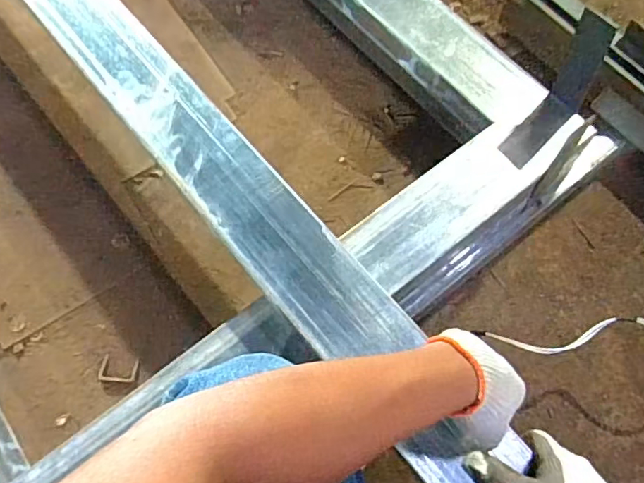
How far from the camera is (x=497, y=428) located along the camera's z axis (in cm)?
44.3

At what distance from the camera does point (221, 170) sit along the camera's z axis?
65.8cm

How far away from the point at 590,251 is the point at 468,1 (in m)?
0.531

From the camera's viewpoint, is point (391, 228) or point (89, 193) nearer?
point (391, 228)

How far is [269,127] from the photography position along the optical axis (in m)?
0.943

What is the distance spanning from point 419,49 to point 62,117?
61.7 centimetres

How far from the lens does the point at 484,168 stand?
700 mm

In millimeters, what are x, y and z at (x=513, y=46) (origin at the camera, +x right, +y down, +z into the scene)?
(343, -348, 960)

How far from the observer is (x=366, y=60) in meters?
0.976

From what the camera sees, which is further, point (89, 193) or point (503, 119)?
point (89, 193)

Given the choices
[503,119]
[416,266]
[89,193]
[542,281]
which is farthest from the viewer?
[89,193]

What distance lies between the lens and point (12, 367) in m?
0.802

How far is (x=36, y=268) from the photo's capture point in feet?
2.825

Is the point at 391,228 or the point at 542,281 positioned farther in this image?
the point at 542,281

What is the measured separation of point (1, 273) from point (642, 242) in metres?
0.987

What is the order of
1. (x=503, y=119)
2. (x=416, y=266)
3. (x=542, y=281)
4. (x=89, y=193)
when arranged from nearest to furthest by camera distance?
1. (x=416, y=266)
2. (x=503, y=119)
3. (x=542, y=281)
4. (x=89, y=193)

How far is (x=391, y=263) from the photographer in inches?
26.32

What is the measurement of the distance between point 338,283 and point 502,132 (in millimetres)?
318

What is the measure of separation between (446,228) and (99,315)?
1.716 ft

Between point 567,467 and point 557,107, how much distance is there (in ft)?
1.577

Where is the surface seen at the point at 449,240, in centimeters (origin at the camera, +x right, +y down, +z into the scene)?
(16.1, -0.1, 67.7)

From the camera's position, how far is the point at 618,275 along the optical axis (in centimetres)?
80.3

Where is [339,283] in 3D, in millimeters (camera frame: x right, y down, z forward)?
(20, 46, 596)
